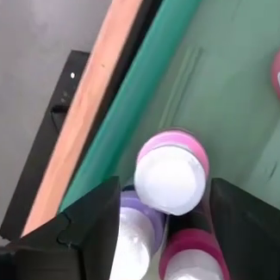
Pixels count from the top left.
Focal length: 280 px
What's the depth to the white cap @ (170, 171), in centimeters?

Roughly 9.7 cm from the viewpoint.

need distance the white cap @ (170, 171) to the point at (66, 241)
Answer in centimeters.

Around 4.7 cm.

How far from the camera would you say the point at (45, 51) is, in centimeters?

Around 108.1 cm.

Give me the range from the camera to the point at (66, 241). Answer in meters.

It's 0.060 m away.

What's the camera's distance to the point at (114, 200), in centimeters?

Maybe 8.9 cm.

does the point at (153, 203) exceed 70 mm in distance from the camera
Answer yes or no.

yes

